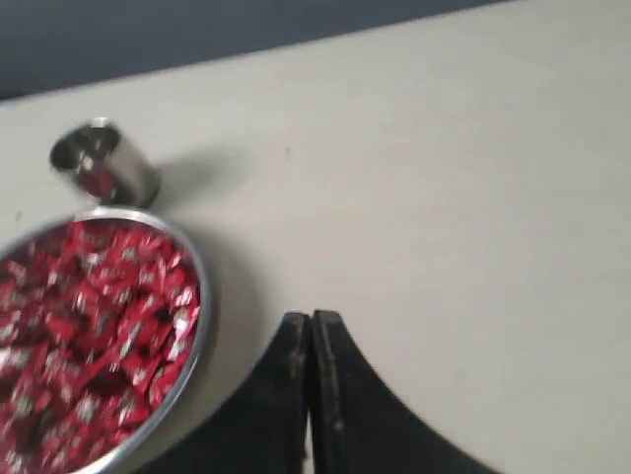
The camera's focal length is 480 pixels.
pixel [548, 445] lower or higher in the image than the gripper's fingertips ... lower
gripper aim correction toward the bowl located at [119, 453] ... 116 mm left; 167 mm down
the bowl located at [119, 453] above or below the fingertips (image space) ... below
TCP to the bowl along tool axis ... 129 mm
